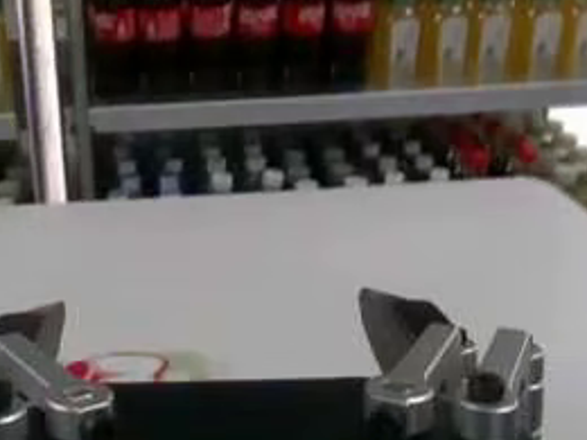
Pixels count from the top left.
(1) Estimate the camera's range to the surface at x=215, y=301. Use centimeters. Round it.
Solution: Approximately 51 centimeters.
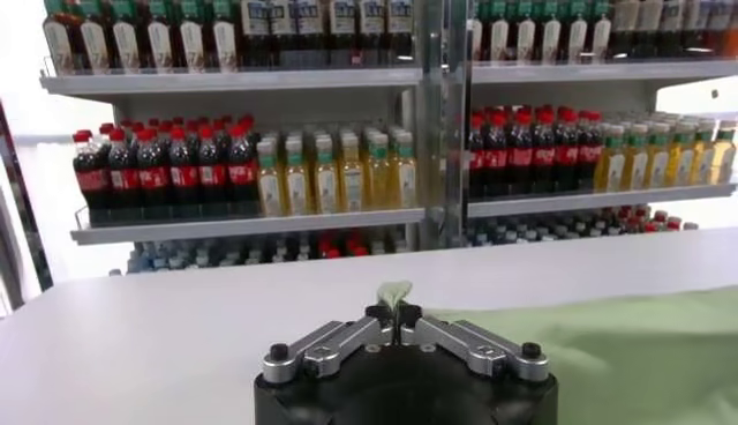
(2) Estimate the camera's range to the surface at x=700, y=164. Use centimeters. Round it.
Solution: Approximately 112 centimeters.
